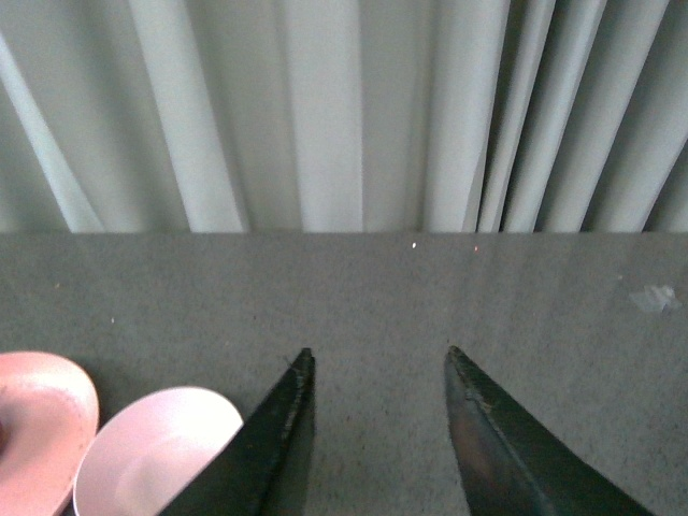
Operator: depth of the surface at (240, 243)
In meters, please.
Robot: 0.618 meters
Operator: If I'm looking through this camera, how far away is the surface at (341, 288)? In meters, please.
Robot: 0.530 meters
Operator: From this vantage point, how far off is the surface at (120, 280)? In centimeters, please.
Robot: 54.9 centimeters
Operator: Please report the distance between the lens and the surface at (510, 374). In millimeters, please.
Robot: 418 millimeters
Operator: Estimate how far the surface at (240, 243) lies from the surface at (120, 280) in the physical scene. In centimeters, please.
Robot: 16.2 centimeters
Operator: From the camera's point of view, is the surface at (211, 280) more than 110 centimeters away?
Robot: No
